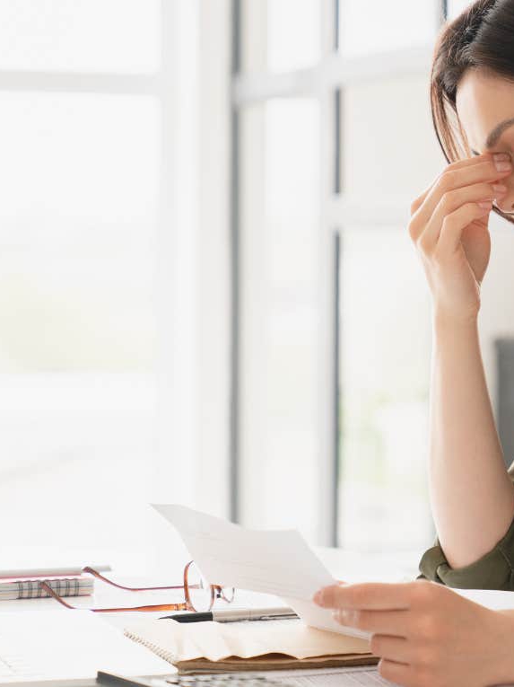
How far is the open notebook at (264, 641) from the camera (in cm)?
252.8
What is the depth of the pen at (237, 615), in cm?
271.8
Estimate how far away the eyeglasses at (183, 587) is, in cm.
280.7
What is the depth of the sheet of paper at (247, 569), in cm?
252.5
